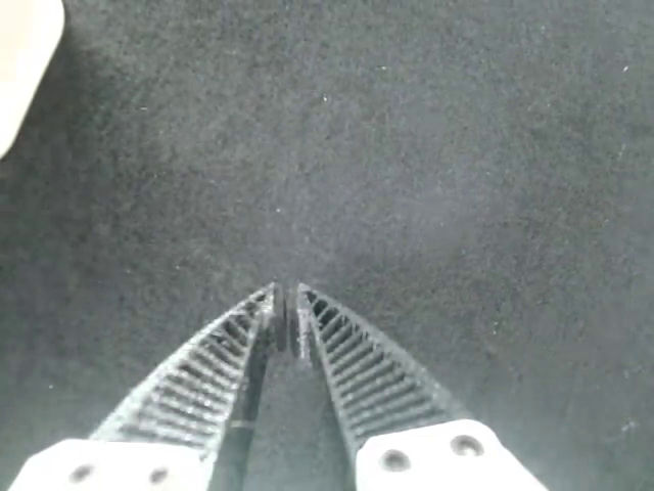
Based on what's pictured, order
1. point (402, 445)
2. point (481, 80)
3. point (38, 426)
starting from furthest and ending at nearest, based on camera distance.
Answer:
point (481, 80) > point (38, 426) > point (402, 445)

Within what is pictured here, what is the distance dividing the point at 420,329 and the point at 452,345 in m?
0.014

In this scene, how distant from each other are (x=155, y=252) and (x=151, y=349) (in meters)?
0.032

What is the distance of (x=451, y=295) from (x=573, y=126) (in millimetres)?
82

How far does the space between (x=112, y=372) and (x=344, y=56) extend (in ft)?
0.435

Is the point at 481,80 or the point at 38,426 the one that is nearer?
the point at 38,426

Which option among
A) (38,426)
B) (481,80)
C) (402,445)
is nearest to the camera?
(402,445)

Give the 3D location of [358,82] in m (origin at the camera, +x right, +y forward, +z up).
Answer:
(0.013, 0.165, 0.056)

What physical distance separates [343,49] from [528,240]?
0.323 ft

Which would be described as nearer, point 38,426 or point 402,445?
point 402,445

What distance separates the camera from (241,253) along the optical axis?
15.8 centimetres

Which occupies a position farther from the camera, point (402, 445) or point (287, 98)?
point (287, 98)

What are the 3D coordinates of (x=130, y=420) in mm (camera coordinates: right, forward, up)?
(-34, 83, -32)

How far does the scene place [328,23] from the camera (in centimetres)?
16.4

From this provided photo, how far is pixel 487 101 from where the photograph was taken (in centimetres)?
17.4

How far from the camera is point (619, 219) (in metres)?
0.183

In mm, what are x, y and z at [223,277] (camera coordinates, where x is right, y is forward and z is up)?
(-33, 157, -13)

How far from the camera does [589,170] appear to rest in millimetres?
181

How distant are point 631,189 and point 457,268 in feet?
0.261

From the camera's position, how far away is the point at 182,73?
155 millimetres

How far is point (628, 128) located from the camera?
184 mm

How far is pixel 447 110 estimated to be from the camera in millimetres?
171

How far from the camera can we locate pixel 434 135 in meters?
0.170
